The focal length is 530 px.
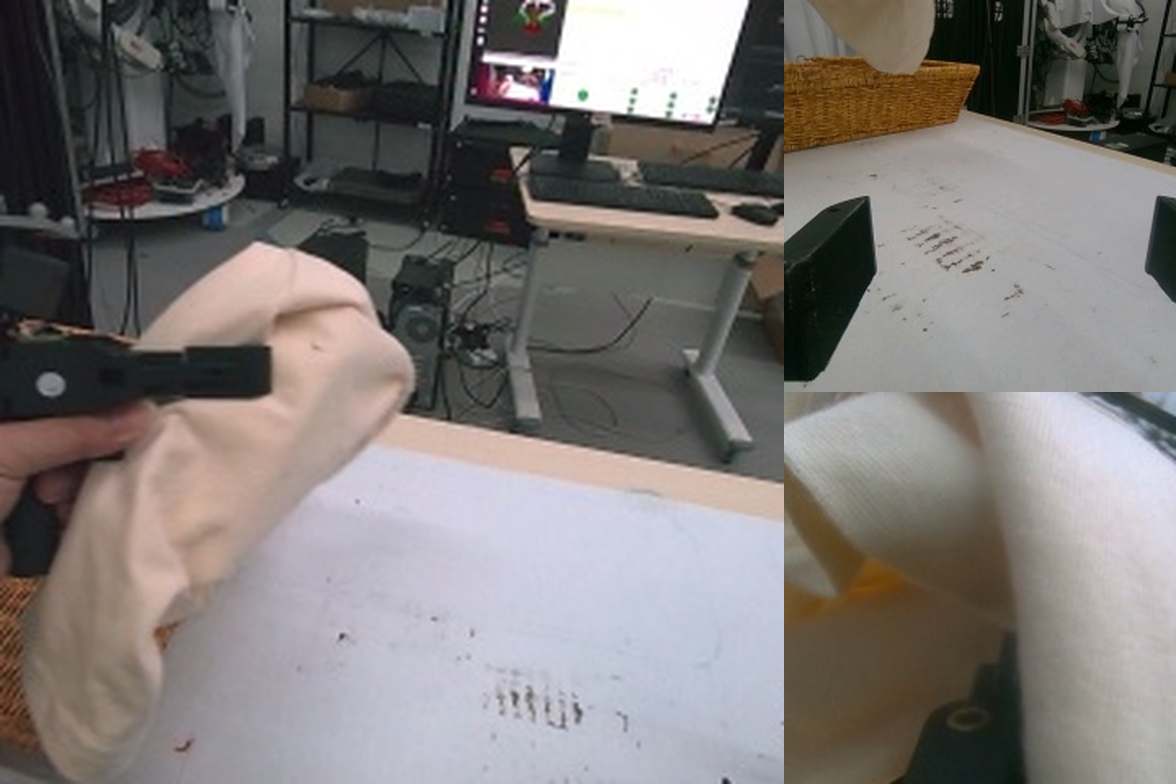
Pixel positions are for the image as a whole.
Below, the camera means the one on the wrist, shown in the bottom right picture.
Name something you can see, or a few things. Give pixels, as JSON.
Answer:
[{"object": "cloth", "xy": [906, 570]}]

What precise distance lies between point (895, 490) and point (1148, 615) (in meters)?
0.05

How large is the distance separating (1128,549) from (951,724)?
3.6cm

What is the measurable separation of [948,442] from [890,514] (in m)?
0.02

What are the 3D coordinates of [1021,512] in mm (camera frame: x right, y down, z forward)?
(6, -11, 78)

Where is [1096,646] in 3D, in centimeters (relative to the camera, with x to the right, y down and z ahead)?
(1.5, 0.8, 6.8)

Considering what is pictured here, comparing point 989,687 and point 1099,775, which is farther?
point 989,687

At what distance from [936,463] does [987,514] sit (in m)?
0.01

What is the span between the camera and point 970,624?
10.9cm

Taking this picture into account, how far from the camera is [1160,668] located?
0.221 feet

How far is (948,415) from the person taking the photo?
98mm

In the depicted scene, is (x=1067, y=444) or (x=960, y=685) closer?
(x=1067, y=444)

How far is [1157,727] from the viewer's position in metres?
0.06

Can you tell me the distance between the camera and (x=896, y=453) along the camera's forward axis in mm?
93

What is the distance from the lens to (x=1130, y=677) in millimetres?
66

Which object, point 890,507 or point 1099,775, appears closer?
point 1099,775

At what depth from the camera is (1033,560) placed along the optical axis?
0.245ft

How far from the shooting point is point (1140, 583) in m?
0.07
